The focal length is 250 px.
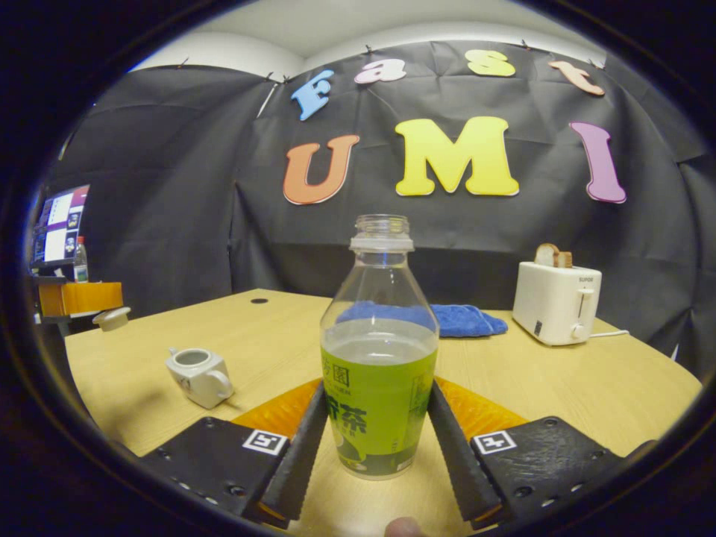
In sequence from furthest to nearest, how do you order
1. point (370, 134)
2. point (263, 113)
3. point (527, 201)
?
point (263, 113) > point (370, 134) > point (527, 201)

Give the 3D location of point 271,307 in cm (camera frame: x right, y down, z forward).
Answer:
(-23.1, 11.6, 60.0)

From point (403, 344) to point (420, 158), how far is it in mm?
675

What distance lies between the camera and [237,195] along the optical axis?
948mm

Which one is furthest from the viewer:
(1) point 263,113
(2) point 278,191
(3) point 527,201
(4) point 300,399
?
(1) point 263,113

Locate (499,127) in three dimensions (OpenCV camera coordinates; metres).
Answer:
(0.398, -0.478, 0.492)

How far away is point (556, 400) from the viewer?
0.516ft

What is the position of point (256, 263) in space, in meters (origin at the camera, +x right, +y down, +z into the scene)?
(-0.398, -0.023, 0.878)

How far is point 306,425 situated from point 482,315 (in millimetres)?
495

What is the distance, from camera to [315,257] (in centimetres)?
75.2

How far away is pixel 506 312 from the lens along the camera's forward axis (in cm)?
52.1

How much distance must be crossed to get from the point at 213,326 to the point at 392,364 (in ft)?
1.579

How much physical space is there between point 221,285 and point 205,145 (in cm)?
70.7

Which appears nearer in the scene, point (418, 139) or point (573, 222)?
point (573, 222)

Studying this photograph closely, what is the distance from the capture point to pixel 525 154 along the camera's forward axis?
0.461 metres

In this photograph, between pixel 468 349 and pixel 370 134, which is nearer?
pixel 468 349

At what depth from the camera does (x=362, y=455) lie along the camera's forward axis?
3.85 inches

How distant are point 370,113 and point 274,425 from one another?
951mm

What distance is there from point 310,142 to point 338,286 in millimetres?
649

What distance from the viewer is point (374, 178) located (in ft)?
2.225

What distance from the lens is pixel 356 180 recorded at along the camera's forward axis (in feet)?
2.308

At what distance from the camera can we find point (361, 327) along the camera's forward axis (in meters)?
0.101

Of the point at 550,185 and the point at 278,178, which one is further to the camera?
the point at 278,178
